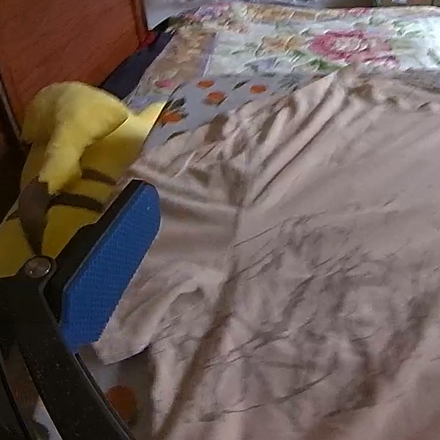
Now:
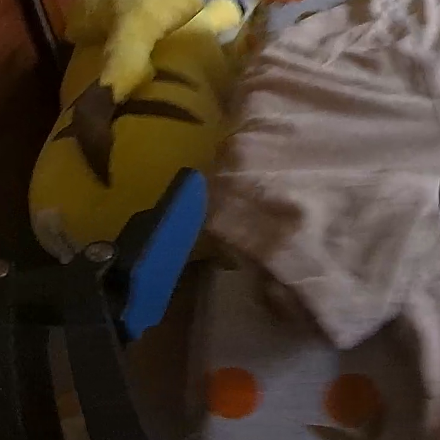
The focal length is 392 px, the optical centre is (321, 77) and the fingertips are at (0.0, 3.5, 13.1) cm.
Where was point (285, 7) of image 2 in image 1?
[163, 127]
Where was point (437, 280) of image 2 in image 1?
[189, 339]
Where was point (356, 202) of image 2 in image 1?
[145, 278]
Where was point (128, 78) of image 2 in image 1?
[59, 177]
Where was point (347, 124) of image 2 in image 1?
[166, 224]
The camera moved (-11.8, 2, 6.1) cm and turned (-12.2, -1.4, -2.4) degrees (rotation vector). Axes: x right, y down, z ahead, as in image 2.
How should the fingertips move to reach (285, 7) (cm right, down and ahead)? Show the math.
Match in image 1: (163, 127)
Lens distortion: too large to triangulate
Depth by eye ≈ 30.5 cm
Right of the camera = (x - centre x) · depth / focal length = (285 - 321) · 30.5 / 392 = -2.8 cm
Down from the camera = (y - centre y) · depth / focal length = (7 - 77) · 30.5 / 392 = -5.4 cm
Offset = (right, down, depth) - fingertips = (-2.8, -5.4, 30.5) - (0.0, 3.5, 13.1) = (-2.8, -8.9, 17.4) cm
Between the fingers? no
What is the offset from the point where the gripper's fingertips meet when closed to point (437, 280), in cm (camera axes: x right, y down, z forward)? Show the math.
Match in image 1: (189, 339)
Lens distortion: too large to triangulate
Depth by eye ≈ 13.7 cm
Right of the camera ≈ 4.6 cm
Down from the camera ≈ 8.1 cm
Offset = (right, down, depth) - fingertips = (4.6, 8.1, 13.7) - (0.0, 3.5, 13.1) = (4.6, 4.6, 0.6) cm
Between the fingers? no
